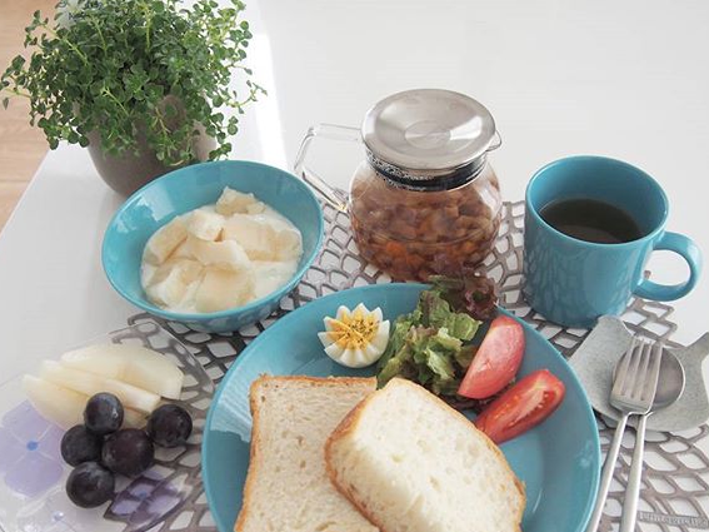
<question>Is the teal ceramic bowl at x=198, y=195's width bigger than 7 centimetres?</question>
<answer>yes</answer>
<question>What distance separates the teal ceramic bowl at x=198, y=195 from the camera?</question>
<answer>72.5 centimetres</answer>
